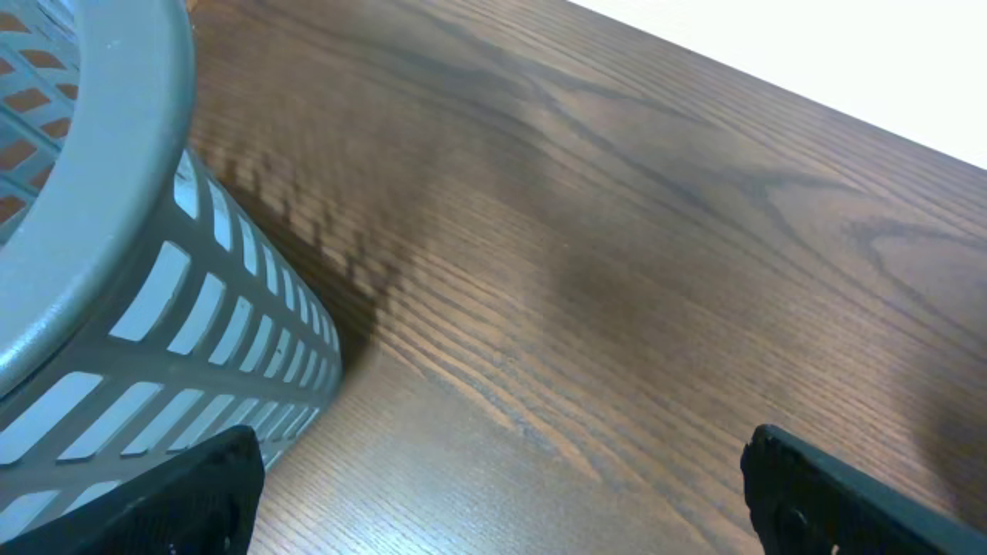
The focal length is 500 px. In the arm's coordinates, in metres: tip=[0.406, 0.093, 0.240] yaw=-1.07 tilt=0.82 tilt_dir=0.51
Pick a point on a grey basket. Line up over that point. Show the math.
Grey basket: at (93, 201)
Where the gripper would land: (496, 463)
Gap right in the image ≈ -0.083 m
Gap up in the image ≈ 0.049 m
Image right, in the arm's axes = (cos(yaw), sin(yaw)) = (cos(-1.07), sin(-1.07)) = (0.480, -0.877)
Image up, in the arm's axes = (-sin(yaw), cos(yaw)) = (0.877, 0.480)
Move = gap right × image right + gap up × image up = -0.083 × (0.480, -0.877) + 0.049 × (0.877, 0.480) = (0.003, 0.096) m
New position = tip + move = (0.406, 0.093) + (0.003, 0.096) = (0.409, 0.189) m
Length of the move = √(0.003² + 0.096²) = 0.096 m
Lined up before moving (within 0.02 m)? 0.096 ≥ 0.02, so no
